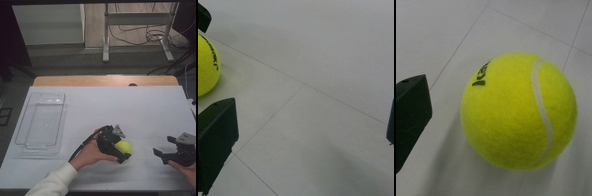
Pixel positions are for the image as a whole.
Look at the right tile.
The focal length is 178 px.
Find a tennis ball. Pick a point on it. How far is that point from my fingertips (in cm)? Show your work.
Where the fingertips would meet: at (509, 90), depth ≈ 10.8 cm
Tennis ball: at (519, 109), depth ≈ 7.6 cm
Forward = object depth - fingertip depth = 7.6 - 10.8 = -3.2 cm
Right of the fingertips ≈ 0.3 cm
Down from the fingertips ≈ 1.0 cm
Total distance = √(forward² + right² + down²) = √((-3.2)² + 0.3² + 1.0²) = 3.4 cm
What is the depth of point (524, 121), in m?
0.076
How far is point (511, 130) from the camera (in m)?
0.076
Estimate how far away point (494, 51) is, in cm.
15.8
